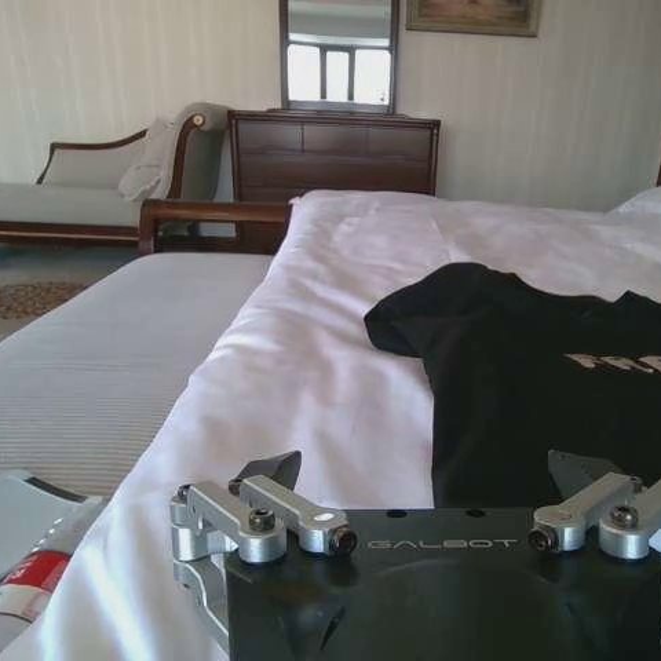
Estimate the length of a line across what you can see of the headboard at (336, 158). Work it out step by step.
Physical size ≈ 113.2 cm
Edges: (232, 156), (436, 161)
Size in the image = √((436 − 232)² + (161 − 156)²) = 204 px
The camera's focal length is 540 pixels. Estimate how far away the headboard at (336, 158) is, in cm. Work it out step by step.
Depth = focal length × physical size / size in the image = 540 × 113.2 / 204 = 299.6 cm
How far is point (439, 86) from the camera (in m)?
3.368
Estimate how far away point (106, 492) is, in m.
0.582
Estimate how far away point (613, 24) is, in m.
3.299
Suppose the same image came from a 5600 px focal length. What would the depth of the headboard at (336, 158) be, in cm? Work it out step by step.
Depth = focal length × physical size / size in the image = 5600 × 113.2 / 204 = 3107.5 cm
